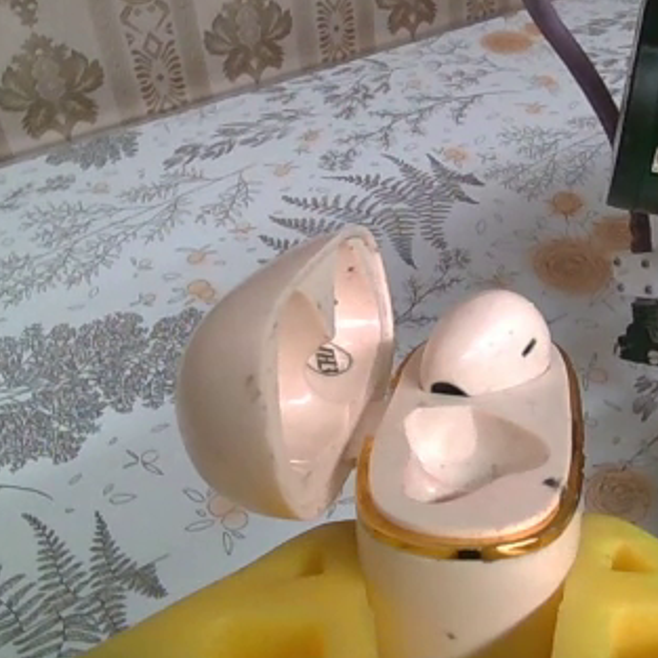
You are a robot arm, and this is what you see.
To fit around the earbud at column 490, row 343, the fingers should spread 1.5 cm.
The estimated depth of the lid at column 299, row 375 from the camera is 8.9 cm.
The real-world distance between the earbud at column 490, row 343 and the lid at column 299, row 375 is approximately 2.1 cm.
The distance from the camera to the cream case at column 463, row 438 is 8.4 cm.
